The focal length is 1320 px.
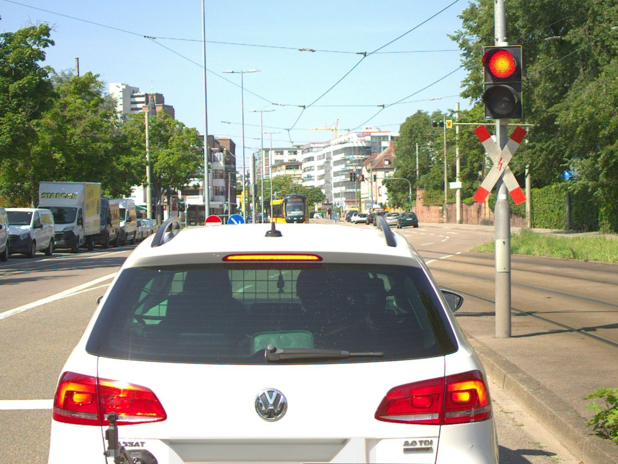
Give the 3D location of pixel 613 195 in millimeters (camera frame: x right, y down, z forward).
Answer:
(12716, -1530, 55203)

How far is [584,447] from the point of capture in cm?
813

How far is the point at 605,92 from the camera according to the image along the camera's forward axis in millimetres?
52361

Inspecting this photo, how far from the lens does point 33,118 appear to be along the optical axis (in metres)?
53.5

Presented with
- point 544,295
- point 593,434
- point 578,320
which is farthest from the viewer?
point 544,295

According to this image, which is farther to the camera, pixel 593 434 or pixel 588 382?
pixel 588 382

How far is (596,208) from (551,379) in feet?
184

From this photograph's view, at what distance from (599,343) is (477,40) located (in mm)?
50880

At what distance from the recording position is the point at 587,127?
5303 centimetres

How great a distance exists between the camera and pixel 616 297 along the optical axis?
19.9 m

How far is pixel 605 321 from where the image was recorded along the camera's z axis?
52.2 ft

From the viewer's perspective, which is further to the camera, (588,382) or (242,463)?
(588,382)

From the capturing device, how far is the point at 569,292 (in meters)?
21.6

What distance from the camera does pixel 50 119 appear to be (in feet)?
180

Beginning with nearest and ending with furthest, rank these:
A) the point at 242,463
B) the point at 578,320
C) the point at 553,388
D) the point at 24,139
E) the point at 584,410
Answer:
the point at 242,463 → the point at 584,410 → the point at 553,388 → the point at 578,320 → the point at 24,139

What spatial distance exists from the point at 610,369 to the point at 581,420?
256cm

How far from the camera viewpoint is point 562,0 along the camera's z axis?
2191 inches

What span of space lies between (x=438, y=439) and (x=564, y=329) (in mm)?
10520

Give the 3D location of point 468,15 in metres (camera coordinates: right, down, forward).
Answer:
(7.15, -9.64, 59.36)

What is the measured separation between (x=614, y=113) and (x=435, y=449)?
4925 cm

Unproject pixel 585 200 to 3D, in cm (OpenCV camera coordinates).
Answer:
(1422, -163, 6800)

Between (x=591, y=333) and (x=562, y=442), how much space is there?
5.89m
